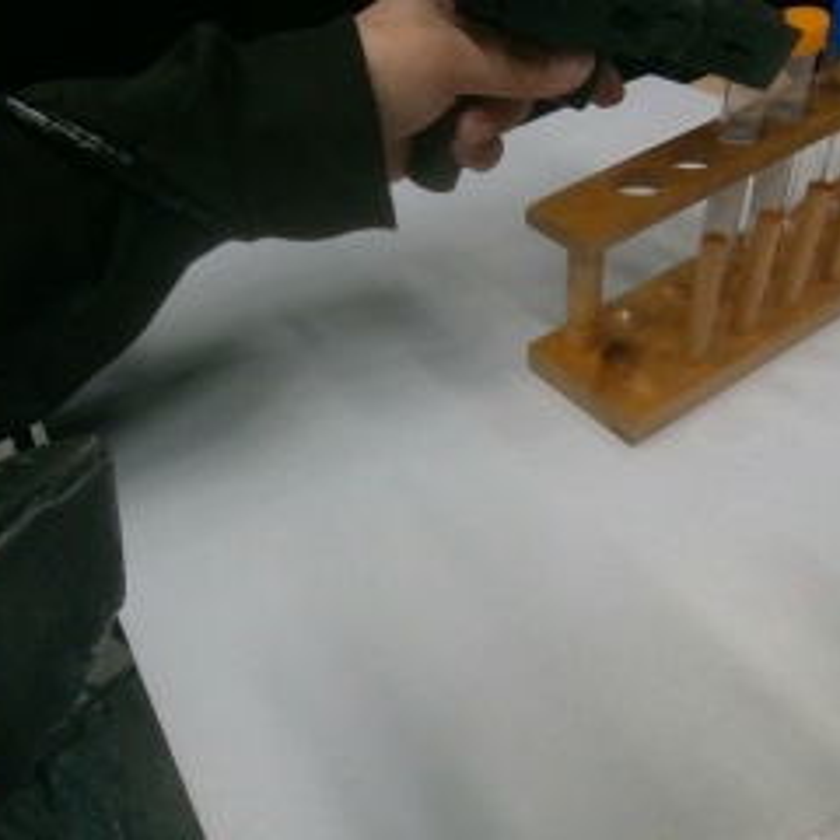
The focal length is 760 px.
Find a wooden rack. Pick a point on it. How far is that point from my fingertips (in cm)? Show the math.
Where the fingertips would meet: at (472, 463), depth ≈ 11.2 cm
Wooden rack: at (652, 348), depth ≈ 33.3 cm
Forward = object depth − fingertip depth = 33.3 − 11.2 = 22.1 cm
Right of the fingertips ≈ 9.7 cm
Down from the fingertips ≈ -3.7 cm
Distance = √(forward² + right² + down²) = √(22.1² + 9.7² + (-3.7)²) = 24.4 cm
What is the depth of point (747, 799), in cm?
21.1
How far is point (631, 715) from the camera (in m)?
0.233
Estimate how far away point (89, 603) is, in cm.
7.8
